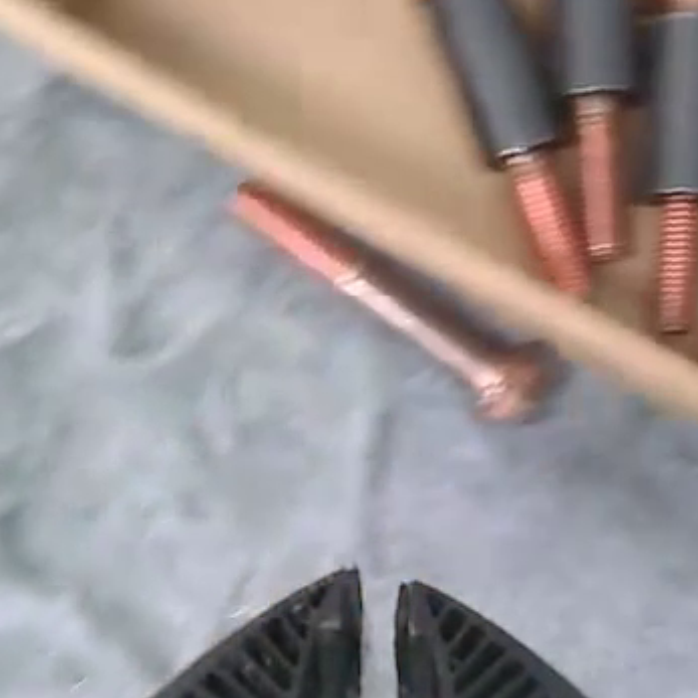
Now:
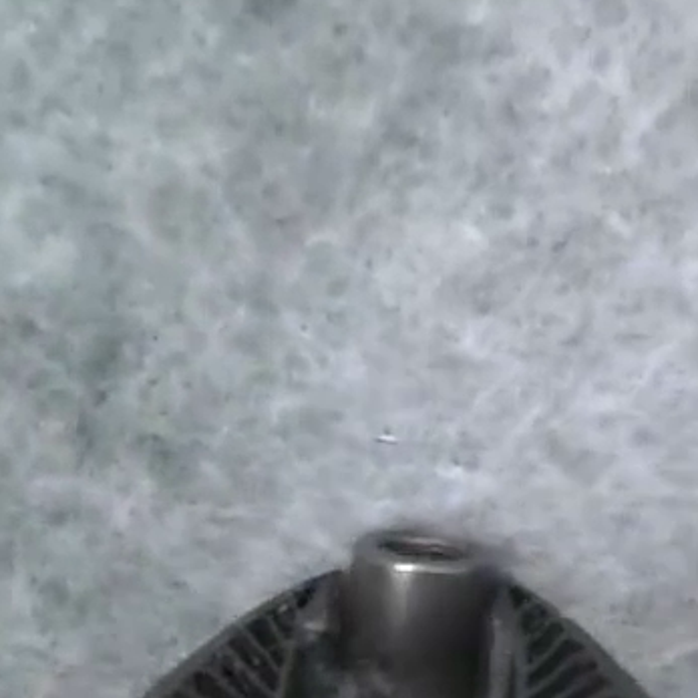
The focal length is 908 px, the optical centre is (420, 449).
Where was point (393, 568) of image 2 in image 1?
moved
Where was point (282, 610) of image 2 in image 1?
on the gripper
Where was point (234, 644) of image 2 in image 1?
on the gripper
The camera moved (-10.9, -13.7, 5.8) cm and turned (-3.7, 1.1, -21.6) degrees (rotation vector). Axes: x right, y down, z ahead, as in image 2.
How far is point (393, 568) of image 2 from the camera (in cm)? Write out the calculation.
Same point in image 1: it moved, so can't triangulate
Estimated depth ≈ 11.3 cm
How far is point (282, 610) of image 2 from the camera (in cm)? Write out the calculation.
Same point in image 1: it moves with the camera, so can't triangulate
Estimated depth ≈ 11.7 cm
